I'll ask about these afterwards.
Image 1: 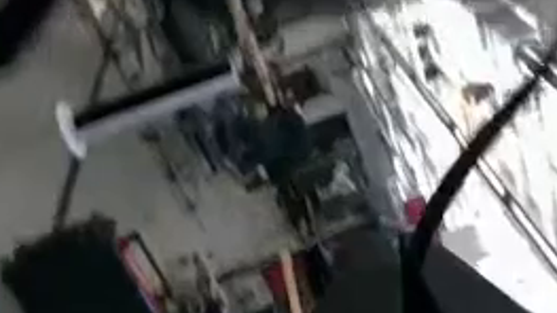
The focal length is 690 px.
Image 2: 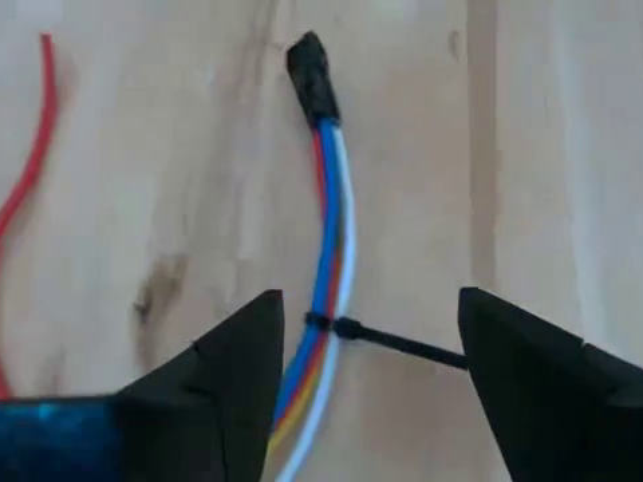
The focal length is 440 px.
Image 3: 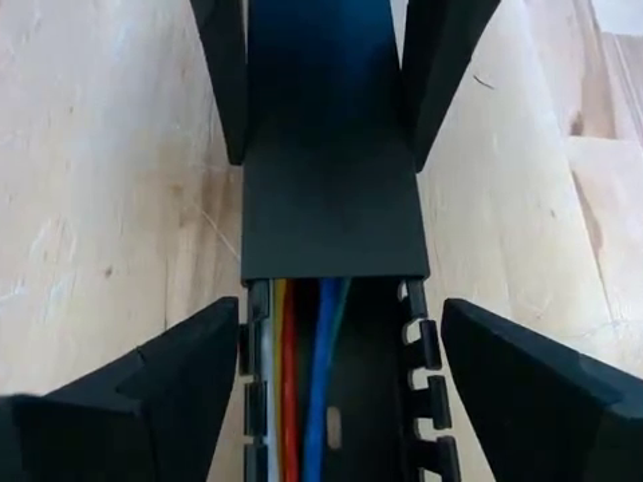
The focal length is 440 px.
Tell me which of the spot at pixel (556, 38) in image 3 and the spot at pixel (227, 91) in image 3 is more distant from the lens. The spot at pixel (556, 38) in image 3
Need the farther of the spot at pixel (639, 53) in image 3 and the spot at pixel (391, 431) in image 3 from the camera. The spot at pixel (639, 53) in image 3
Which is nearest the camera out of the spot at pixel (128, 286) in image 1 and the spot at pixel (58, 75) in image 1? The spot at pixel (128, 286) in image 1
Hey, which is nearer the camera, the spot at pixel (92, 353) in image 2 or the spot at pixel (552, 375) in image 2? The spot at pixel (552, 375) in image 2
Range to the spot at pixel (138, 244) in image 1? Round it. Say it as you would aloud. Nine feet
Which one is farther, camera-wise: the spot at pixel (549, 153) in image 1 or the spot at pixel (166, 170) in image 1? The spot at pixel (166, 170) in image 1
